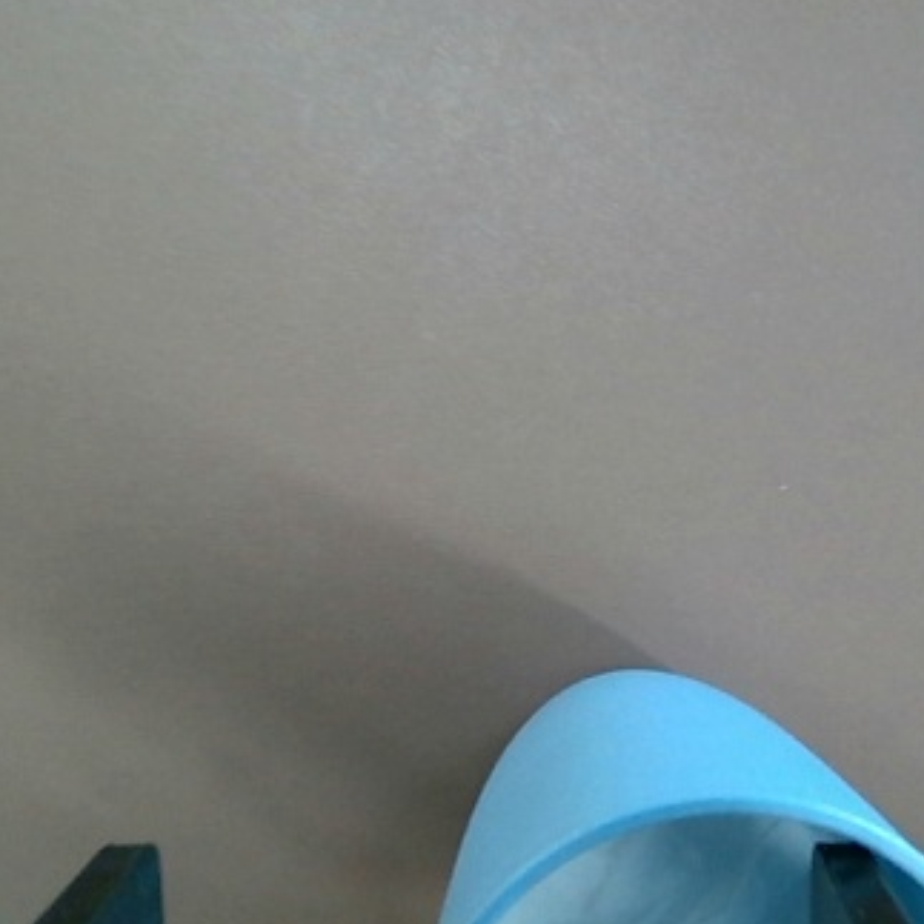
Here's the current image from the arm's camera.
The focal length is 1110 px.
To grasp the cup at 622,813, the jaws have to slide right.
